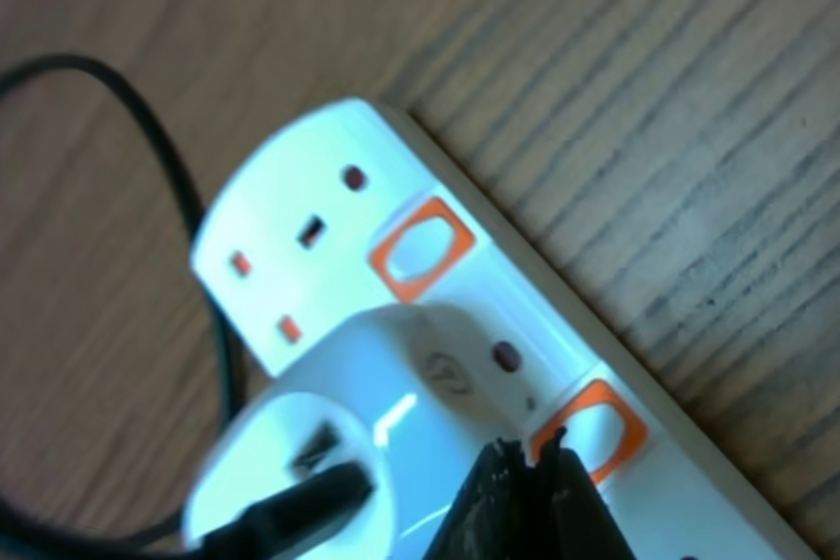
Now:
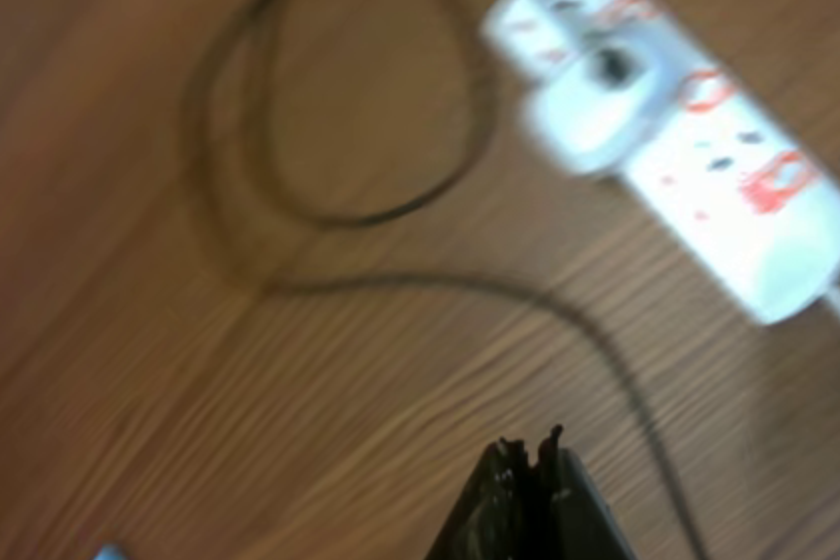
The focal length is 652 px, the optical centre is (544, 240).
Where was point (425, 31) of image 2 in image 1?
[147, 236]
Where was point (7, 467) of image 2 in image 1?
out of view
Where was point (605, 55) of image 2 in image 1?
[311, 457]
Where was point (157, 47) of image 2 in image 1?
out of view
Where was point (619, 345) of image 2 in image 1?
out of view
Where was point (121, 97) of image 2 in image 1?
out of view
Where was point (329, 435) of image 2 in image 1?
out of view
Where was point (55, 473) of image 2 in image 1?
out of view
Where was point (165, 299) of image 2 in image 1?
out of view
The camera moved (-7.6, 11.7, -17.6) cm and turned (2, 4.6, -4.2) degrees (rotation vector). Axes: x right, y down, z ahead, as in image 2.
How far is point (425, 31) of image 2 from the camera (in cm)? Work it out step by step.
Match in image 1: (147, 236)
Lens distortion: small
Corrected for the turn = (147, 236) rotated by (-2, -4.6, 4.2) degrees = (72, 227)
Parallax in x = 72 − 425 = -353 px
Pixels from centre = 72 − 544 = -472 px
Depth = (focal length × move right − pixels from centre × move ahead) ÷ parallax = (652 × (-7.6) − (-472) × (-17.6)) ÷ (-353) = (-4955.2 − 8307.2) ÷ (-353) = -13262.4 ÷ (-353) = 37.6 cm
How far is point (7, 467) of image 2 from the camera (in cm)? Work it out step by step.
Match in image 1: out of view, so can't triangulate
Depth by eye ≈ 46.1 cm
